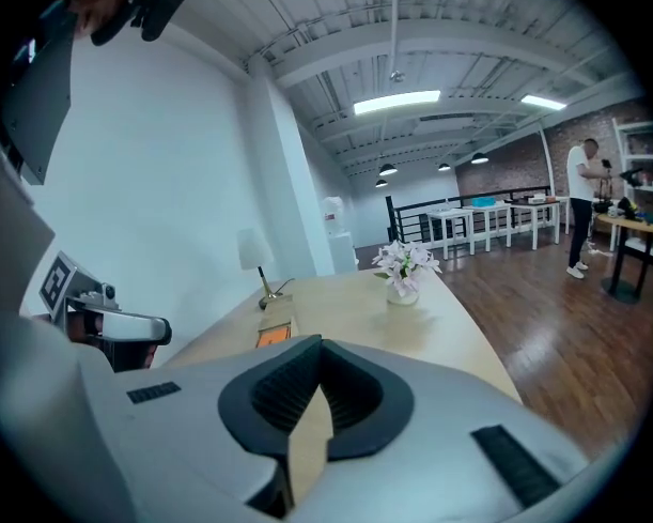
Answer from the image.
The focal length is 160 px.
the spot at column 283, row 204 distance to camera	1.215 m
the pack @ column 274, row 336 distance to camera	0.386 m
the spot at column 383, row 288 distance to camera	0.640 m
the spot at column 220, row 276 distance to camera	0.754 m
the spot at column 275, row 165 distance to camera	1.127 m
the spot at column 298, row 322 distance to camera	0.561 m
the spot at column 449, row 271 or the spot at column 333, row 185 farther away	the spot at column 333, row 185
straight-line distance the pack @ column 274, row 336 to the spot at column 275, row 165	1.239 m
